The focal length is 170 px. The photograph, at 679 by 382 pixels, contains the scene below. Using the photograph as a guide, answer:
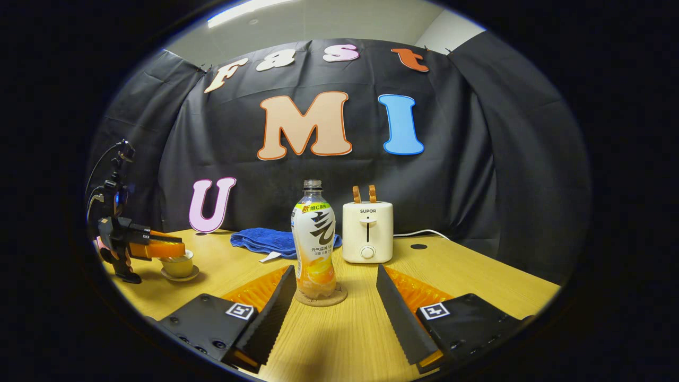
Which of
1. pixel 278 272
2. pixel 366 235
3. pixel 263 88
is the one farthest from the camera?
pixel 263 88

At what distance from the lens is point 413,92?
670 millimetres

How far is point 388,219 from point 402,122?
1.762ft

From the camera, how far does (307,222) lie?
236mm

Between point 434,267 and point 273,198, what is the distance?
0.64m

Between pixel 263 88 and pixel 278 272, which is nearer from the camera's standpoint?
pixel 278 272

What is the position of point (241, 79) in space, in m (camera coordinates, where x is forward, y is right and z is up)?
(0.586, -0.528, 0.697)

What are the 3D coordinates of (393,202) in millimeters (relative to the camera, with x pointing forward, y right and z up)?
(688, 222, -37)

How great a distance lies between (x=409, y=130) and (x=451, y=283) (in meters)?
0.69

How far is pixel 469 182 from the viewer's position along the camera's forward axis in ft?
2.12

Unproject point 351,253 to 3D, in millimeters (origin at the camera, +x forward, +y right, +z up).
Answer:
(428, 30, -175)

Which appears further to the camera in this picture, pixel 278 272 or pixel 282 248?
pixel 282 248

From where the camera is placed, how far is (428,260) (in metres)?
0.41

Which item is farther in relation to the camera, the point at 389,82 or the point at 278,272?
the point at 389,82

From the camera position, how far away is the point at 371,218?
0.42 m

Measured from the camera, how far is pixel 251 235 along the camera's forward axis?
0.52m

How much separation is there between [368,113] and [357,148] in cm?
20.5

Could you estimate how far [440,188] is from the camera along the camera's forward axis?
2.224 feet

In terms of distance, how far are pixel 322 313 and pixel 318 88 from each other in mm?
904

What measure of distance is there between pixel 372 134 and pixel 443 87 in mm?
601

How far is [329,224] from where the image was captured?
24.9 centimetres

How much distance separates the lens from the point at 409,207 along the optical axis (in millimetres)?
688

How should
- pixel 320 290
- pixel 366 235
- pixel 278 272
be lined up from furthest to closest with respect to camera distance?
pixel 366 235 > pixel 320 290 > pixel 278 272
